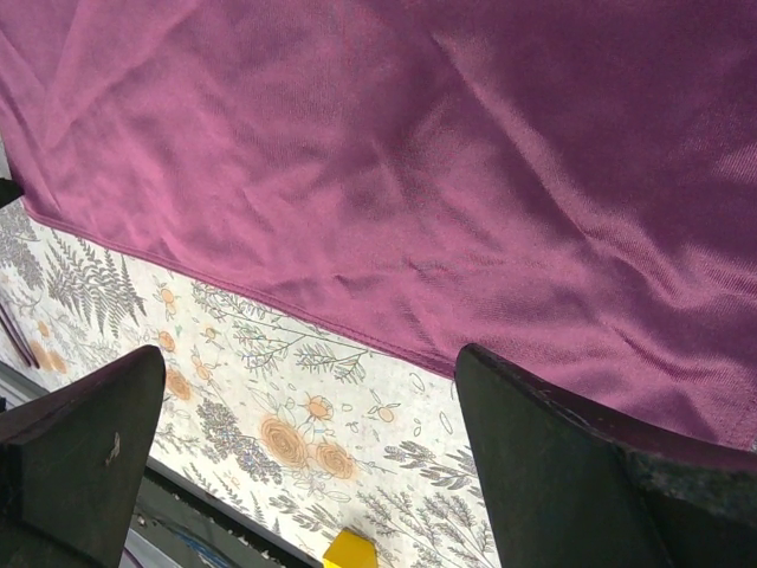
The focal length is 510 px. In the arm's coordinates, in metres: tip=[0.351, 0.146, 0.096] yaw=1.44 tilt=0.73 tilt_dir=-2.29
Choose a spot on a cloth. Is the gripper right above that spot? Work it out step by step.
Cloth: at (452, 172)
Spot straight below the gripper: (441, 249)
Offset right in the picture ≈ 0.001 m
Offset up in the picture ≈ 0.032 m
Picture right, in the arm's axes = (cos(yaw), sin(yaw)) = (cos(1.44), sin(1.44)) = (0.130, 0.991)
Picture up, in the arm's axes = (-sin(yaw), cos(yaw)) = (-0.991, 0.130)
Move = offset right × picture right + offset up × picture up = 0.001 × (0.130, 0.991) + 0.032 × (-0.991, 0.130) = (-0.032, 0.005) m
Target = tip + move = (0.351, 0.146) + (-0.032, 0.005) = (0.319, 0.151) m
Length of the move = √((-0.032)² + 0.005²) = 0.032 m
Lined up (within 0.02 m)? 0.032 ≥ 0.02, so no
